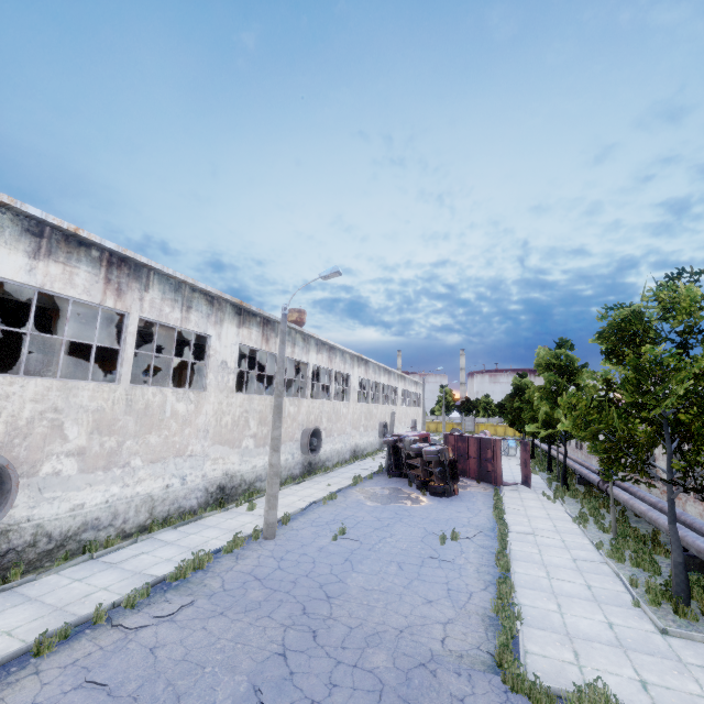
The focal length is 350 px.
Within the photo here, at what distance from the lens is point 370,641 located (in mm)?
7453

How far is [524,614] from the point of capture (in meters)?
8.68

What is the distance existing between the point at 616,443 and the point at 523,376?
5324 centimetres

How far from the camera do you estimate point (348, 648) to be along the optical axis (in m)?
7.22

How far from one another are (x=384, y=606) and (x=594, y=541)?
32.0 feet

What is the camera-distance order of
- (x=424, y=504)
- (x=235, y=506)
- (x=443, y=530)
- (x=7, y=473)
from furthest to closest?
1. (x=424, y=504)
2. (x=235, y=506)
3. (x=443, y=530)
4. (x=7, y=473)

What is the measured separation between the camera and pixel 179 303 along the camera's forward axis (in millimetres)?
14961

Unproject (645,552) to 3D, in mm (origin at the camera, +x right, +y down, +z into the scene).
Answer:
(10521, 7205, 12633)

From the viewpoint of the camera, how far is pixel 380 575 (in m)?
10.4

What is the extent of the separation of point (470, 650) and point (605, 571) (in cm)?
697

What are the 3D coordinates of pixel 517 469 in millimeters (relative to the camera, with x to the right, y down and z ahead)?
(14866, 10520, 31609)

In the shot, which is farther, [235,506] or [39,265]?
[235,506]

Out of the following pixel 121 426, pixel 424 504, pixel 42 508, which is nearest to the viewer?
pixel 42 508

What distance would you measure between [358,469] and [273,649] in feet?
71.7

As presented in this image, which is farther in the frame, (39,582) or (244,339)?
(244,339)

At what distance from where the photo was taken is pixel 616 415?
1040 centimetres

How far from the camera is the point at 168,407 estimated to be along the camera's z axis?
1433 centimetres

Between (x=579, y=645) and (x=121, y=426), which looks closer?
(x=579, y=645)

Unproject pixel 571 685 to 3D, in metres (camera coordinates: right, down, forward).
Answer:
(4.01, 6.11, 6.44)

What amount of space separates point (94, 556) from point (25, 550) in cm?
170

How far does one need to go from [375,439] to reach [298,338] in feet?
65.2

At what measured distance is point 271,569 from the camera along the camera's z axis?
34.7 feet

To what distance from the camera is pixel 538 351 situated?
24812mm
